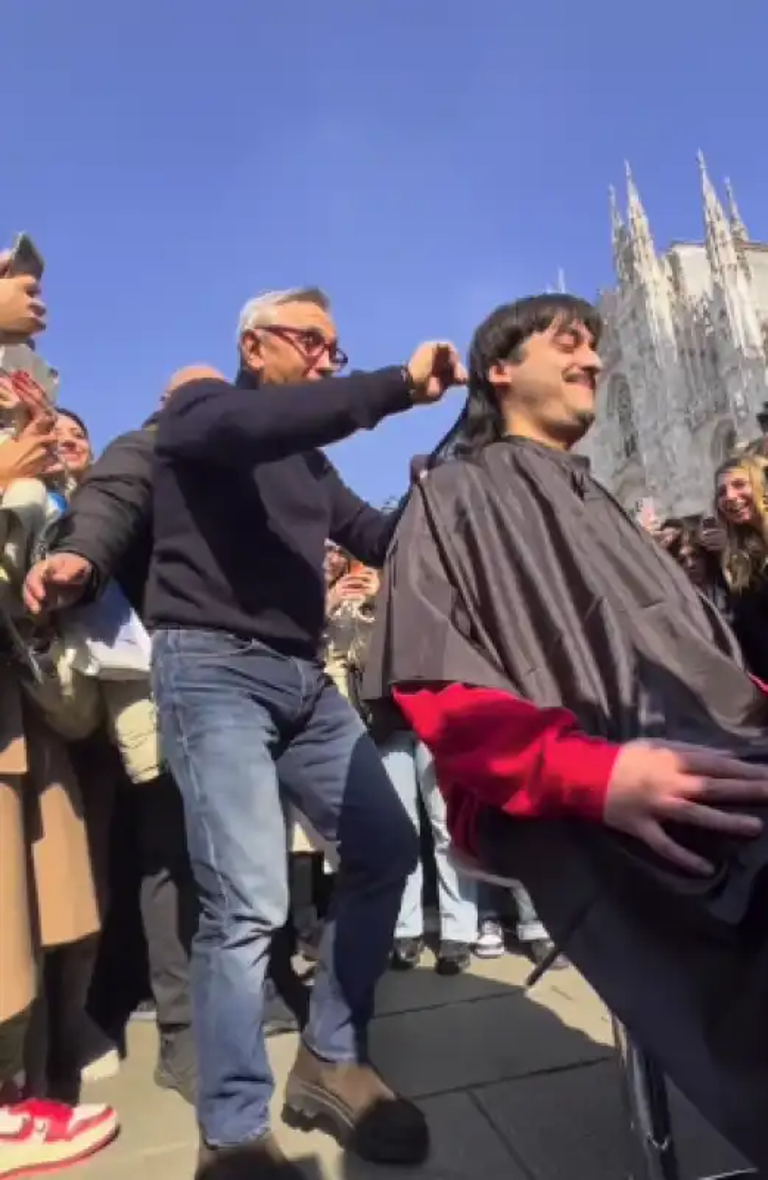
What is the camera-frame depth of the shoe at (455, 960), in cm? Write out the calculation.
Edge pixels: (436, 958), (470, 958)
True size parallel to the image plane ≈ 14.1 cm
Size in the image = 470 − 436 = 34 px
Focal length ≈ 870 px
Distance from the camera = focal length × true size ÷ size in the image = 870 × 14.1 ÷ 34 = 360.8 cm
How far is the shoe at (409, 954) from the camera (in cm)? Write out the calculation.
Edge pixels: (407, 938), (407, 970)
True size parallel to the image plane ≈ 13.5 cm
Size in the image = 970 − 938 = 32 px
Distance from the camera = focal length × true size ÷ size in the image = 870 × 13.5 ÷ 32 = 367.0 cm
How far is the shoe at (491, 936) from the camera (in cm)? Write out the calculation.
Edge pixels: (489, 919), (489, 958)
True size parallel to the image plane ≈ 16.8 cm
Size in the image = 958 − 919 = 39 px
Distance from the camera = focal length × true size ÷ size in the image = 870 × 16.8 ÷ 39 = 374.8 cm
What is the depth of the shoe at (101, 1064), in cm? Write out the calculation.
Edge pixels: (81, 1080), (119, 1058)
True size parallel to the image plane ≈ 13.7 cm
Size in the image = √((119 − 81)² + (1080 − 1058)²) = 44 px
Distance from the camera = focal length × true size ÷ size in the image = 870 × 13.7 ÷ 44 = 270.9 cm
